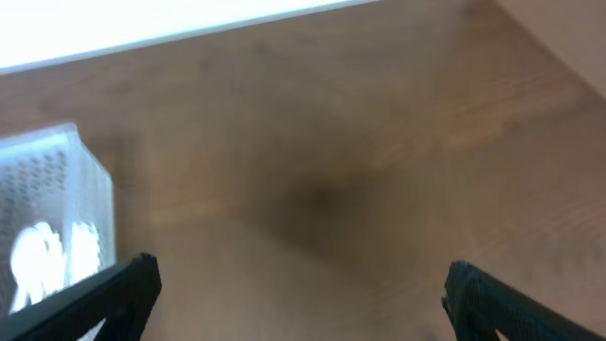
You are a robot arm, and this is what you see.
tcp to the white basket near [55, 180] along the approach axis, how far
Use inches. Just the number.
9.7

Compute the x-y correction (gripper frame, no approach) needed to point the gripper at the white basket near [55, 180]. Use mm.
left: 291, down: 90

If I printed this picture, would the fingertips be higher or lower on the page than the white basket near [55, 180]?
lower

